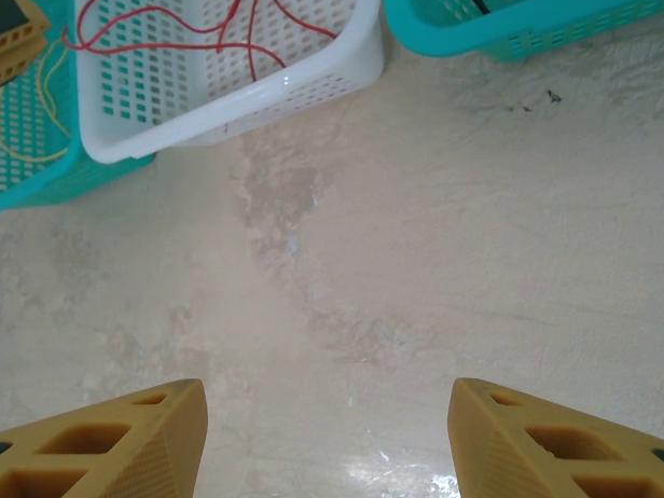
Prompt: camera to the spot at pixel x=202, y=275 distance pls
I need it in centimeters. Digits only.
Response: 40.9

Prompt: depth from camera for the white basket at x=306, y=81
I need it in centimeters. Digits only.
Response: 23.6

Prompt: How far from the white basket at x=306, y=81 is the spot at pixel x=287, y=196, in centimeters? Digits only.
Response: 13.9

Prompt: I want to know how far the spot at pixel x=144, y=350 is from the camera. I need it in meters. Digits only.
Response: 0.444

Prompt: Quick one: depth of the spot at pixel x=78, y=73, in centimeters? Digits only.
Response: 34.4

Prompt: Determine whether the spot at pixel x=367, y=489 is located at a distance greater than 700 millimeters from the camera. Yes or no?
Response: no

